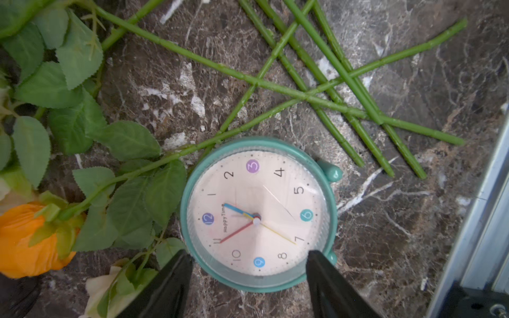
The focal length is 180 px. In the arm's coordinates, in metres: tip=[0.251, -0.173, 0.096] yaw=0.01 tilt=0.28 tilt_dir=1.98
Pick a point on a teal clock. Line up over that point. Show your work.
Teal clock: pixel (258, 213)
Spot straight below the gripper: (254, 220)
Gap right in the picture ≈ 0.003 m
Gap up in the picture ≈ 0.004 m
Picture right, in the arm's axes = (cos(yaw), sin(yaw)) = (cos(0.01), sin(0.01)) = (1.000, 0.010)
Picture up, in the arm's axes = (-sin(yaw), cos(yaw)) = (-0.010, 1.000)
Move = gap right · picture right + gap up · picture up = 0.003 · (1.000, 0.010) + 0.004 · (-0.010, 1.000) = (0.003, 0.004) m
Goal = tip + move = (0.251, -0.173) + (0.003, 0.004) = (0.254, -0.169) m
Distance to move = √(0.003² + 0.004²) = 0.005 m
Lined up already (within 0.02 m)? 0.005 < 0.02, so yes
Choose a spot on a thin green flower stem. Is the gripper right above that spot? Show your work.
Thin green flower stem: pixel (334, 45)
Spot straight below the gripper: (254, 220)
Gap right in the picture ≈ 0.060 m
Gap up in the picture ≈ 0.120 m
Picture right, in the arm's axes = (cos(yaw), sin(yaw)) = (cos(0.01), sin(0.01)) = (1.000, 0.010)
Picture up, in the arm's axes = (-sin(yaw), cos(yaw)) = (-0.010, 1.000)
Move = gap right · picture right + gap up · picture up = 0.060 · (1.000, 0.010) + 0.120 · (-0.010, 1.000) = (0.059, 0.121) m
Goal = tip + move = (0.251, -0.173) + (0.059, 0.121) = (0.310, -0.052) m
Distance to move = √(0.059² + 0.121²) = 0.135 m
Lined up (within 0.02 m)? 0.135 ≥ 0.02, so no
